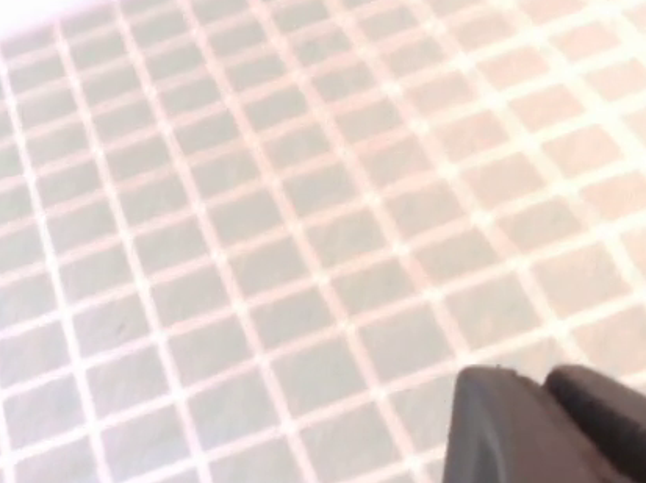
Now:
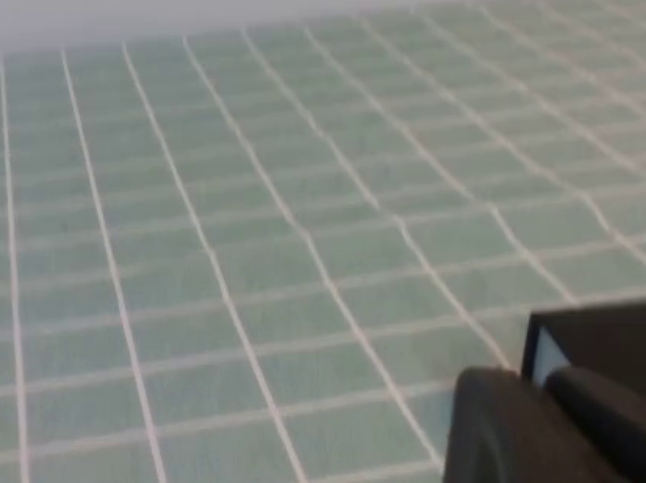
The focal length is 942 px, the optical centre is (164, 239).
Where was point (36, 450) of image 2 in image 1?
out of view
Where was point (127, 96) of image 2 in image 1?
[141, 106]
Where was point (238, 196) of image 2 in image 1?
[278, 266]
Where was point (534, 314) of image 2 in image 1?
hidden
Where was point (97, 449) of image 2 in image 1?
out of view
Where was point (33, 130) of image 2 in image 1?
[59, 178]
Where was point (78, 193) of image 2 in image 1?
[124, 278]
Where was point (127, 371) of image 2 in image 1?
out of view
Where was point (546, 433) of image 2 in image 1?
on the gripper
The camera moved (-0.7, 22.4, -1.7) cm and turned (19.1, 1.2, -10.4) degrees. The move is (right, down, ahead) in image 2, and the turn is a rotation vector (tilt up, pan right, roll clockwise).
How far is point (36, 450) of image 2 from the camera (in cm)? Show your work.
In image 1: out of view, so can't triangulate
Depth ≈ 35.4 cm
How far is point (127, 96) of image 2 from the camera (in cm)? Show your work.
In image 1: (141, 106)
Lens distortion: small
Without the rotation = (141, 106) rotated by (-19.1, -1.2, 10.4) degrees = (117, 418)
Shift in y = 418 − 96 = 322 px
Pixels from centre = 418 − 239 = 179 px
Depth = (focal length × move down − pixels from centre × move ahead) ÷ shift = (942 × 22.4 − 179 × (-1.7)) ÷ 322 = (21100.8 − (-304.3)) ÷ 322 = 21405.1 ÷ 322 = 66.5 cm
